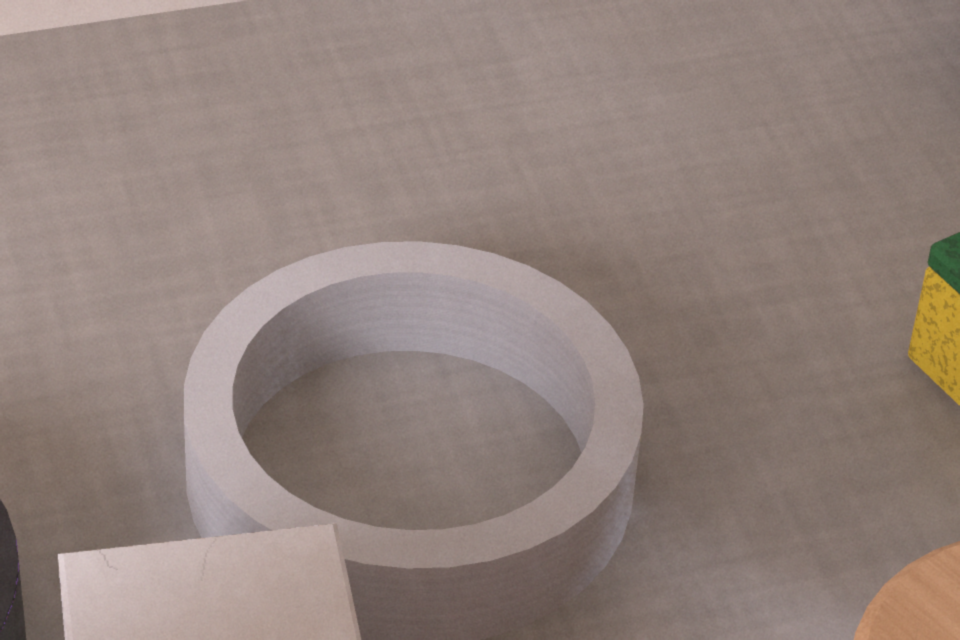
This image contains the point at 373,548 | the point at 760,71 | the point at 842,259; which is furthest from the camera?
the point at 760,71

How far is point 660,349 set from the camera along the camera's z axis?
63.1 centimetres

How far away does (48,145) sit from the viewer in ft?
2.204

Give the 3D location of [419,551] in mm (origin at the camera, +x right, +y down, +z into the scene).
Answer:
(-12, 46, 551)

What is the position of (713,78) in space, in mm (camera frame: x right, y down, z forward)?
(59, -61, 703)

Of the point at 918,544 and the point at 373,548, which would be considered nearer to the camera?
the point at 373,548

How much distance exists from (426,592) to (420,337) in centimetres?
8.7

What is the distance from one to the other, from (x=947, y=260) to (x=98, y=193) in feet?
0.658

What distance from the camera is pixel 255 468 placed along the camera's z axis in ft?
1.853

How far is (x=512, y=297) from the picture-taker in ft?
1.989

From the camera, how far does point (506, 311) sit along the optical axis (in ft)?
2.002

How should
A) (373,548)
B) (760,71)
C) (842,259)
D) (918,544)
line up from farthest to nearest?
(760,71)
(842,259)
(918,544)
(373,548)

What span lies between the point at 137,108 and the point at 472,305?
0.118 meters

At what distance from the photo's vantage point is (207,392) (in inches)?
22.83

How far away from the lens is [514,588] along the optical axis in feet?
1.835

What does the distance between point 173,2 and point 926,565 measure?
0.360 metres

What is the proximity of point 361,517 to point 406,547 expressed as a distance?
0.039 m

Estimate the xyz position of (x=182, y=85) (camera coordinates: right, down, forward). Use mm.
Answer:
(-74, -58, 691)

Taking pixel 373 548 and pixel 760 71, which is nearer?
pixel 373 548

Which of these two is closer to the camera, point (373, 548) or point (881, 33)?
point (373, 548)

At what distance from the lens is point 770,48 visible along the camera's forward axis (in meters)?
0.713

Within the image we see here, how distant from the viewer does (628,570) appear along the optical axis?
582 millimetres

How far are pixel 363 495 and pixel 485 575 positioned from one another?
0.050 metres
